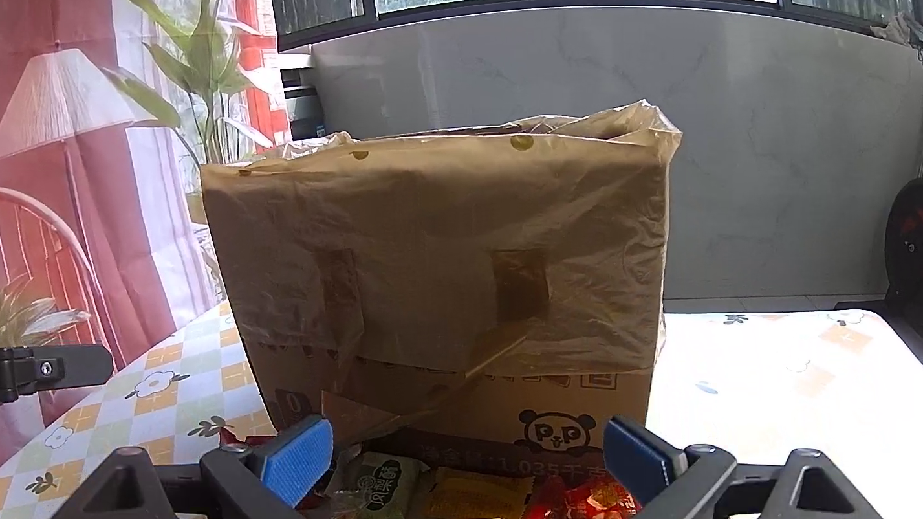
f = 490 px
Suppose wrapping paper unrolled sideways across the frame reached the red packet at <573, 514> first and the green packet at <382, 491> second. Which edge, right or left, did it start at?
right

Trading the positions of the red packet at <573, 514> and the green packet at <382, 491>, which of them, the red packet at <573, 514> or the green packet at <382, 491>, moves to the left?
the red packet

